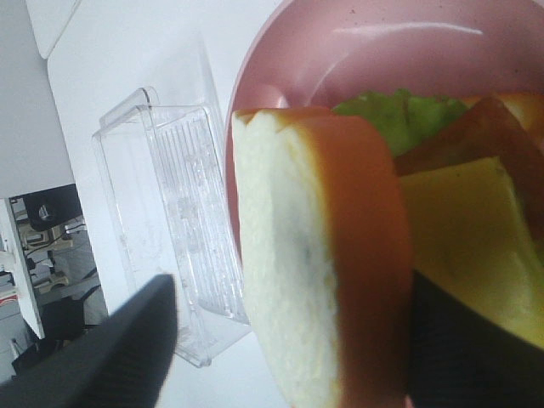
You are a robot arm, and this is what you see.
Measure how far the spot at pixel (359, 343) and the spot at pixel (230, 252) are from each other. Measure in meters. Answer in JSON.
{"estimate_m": 0.240}
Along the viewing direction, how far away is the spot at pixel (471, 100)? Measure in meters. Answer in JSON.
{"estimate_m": 0.134}
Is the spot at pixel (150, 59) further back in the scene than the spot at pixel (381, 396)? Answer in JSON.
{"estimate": true}
